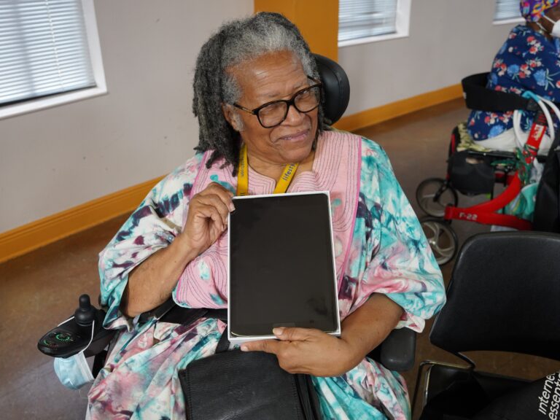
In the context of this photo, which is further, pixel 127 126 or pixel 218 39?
pixel 127 126

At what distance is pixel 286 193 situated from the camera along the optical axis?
3.66ft

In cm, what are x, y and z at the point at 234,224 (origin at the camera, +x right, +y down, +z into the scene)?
(-10, 3, 111)

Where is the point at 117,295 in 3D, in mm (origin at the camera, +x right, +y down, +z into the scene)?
(-398, 211, 1237)

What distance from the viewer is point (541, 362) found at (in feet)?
6.75

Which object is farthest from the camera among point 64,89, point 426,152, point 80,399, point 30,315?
point 426,152

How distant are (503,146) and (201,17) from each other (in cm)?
201

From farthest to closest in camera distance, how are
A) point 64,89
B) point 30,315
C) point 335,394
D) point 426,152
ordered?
point 426,152 > point 64,89 > point 30,315 > point 335,394

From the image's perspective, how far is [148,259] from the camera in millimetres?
1249

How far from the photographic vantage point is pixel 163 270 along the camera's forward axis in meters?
1.21

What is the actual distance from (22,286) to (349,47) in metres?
3.21

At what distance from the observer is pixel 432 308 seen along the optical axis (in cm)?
120

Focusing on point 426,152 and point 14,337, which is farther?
point 426,152

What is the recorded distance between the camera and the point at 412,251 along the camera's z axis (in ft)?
4.11

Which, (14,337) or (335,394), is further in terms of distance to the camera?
(14,337)

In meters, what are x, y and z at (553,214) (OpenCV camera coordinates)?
(1.21, 0.02, 2.18)

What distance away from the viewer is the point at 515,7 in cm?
581

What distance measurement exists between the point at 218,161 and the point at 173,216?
186 mm

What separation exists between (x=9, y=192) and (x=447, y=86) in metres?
4.60

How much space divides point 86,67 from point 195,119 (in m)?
0.74

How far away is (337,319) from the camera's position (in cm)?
103

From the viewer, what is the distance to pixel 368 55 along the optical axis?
461 centimetres

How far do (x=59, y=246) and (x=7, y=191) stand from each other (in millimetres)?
434
